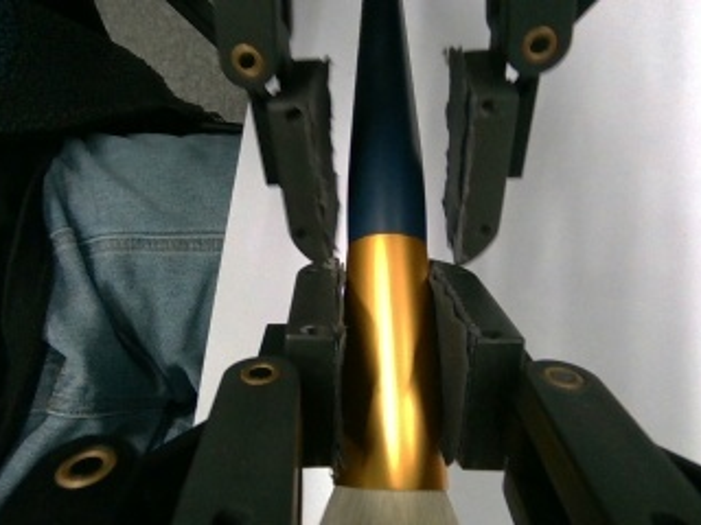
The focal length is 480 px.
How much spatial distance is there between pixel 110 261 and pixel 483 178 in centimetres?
25.8

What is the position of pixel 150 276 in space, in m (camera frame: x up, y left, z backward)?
(-0.009, 0.124, -0.290)

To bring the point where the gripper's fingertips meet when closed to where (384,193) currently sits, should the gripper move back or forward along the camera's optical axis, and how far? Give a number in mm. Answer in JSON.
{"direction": "back", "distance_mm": 21}

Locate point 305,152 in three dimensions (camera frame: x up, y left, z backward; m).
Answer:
(0.021, 0.009, -0.089)

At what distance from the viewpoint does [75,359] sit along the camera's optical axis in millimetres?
252

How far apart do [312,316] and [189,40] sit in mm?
1036

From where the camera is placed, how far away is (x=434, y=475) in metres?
0.08

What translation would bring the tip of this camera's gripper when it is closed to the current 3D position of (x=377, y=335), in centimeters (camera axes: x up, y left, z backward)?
(-0.7, 0.0, 2.7)

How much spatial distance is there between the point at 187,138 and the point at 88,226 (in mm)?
88

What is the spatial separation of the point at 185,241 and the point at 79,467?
0.25 metres

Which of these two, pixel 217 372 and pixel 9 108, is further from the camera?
pixel 9 108

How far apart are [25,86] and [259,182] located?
17.3 cm

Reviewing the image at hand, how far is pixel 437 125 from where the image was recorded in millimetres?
213

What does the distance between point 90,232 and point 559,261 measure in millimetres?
259

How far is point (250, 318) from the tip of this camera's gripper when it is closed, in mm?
97

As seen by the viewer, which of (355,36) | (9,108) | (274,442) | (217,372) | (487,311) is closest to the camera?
(274,442)

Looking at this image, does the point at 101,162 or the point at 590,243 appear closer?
the point at 590,243

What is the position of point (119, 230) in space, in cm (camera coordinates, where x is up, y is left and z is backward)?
(1.9, 14.2, -28.6)

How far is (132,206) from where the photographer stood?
0.952 ft

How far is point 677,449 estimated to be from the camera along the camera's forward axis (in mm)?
180

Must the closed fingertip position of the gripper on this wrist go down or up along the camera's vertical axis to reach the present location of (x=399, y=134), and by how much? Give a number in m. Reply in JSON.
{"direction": "up", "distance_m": 0.032}

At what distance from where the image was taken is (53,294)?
0.26 m

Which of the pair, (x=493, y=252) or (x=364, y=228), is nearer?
(x=364, y=228)

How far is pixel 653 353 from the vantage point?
188mm

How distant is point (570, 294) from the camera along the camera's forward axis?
0.639ft

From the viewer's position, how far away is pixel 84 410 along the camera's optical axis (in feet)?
0.82

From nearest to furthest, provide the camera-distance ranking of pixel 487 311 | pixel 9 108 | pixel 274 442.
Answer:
1. pixel 274 442
2. pixel 487 311
3. pixel 9 108
